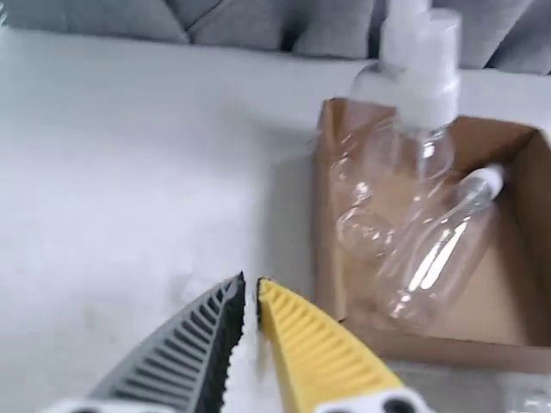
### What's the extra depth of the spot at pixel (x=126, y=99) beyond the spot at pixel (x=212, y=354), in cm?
19.7 centimeters.

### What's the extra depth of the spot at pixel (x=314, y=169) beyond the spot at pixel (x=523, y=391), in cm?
6.4 centimeters.

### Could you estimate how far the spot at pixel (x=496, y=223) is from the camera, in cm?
26.3 centimeters.

